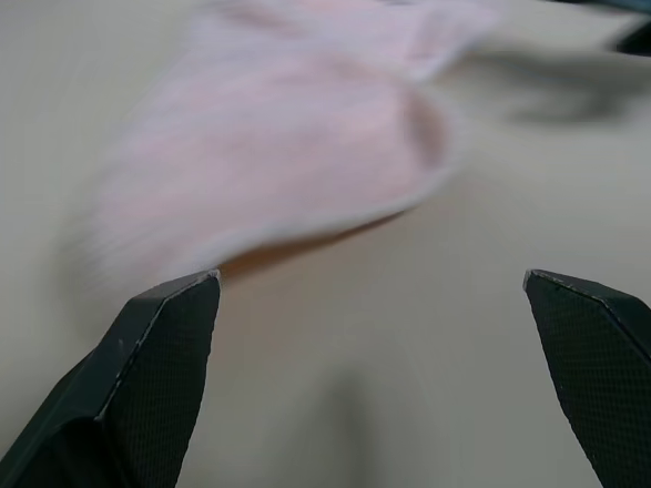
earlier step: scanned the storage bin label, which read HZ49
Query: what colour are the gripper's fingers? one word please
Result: black
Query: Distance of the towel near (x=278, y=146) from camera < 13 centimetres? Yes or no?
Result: No
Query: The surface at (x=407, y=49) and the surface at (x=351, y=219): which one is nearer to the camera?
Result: The surface at (x=351, y=219), by the look of it.
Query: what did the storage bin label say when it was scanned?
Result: the storage bin label read HZ49.
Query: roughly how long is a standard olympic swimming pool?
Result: an olympic swimming pool is 50 metres long.
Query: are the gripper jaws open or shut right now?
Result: open
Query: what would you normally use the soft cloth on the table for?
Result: wiping or drying things
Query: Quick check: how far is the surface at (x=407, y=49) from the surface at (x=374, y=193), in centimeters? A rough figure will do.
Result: Close to 17 centimetres.
